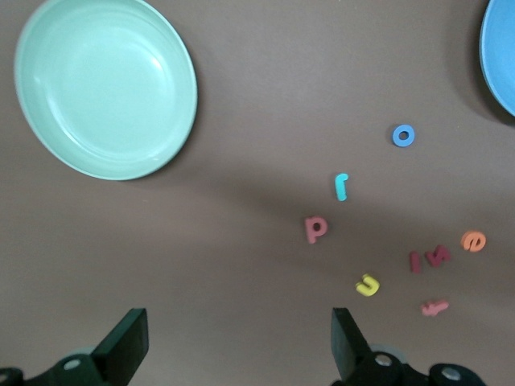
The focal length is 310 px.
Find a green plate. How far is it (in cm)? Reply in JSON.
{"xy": [105, 89], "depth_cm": 35.5}
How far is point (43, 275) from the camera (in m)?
0.423
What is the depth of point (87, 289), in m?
0.425
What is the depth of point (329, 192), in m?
0.380
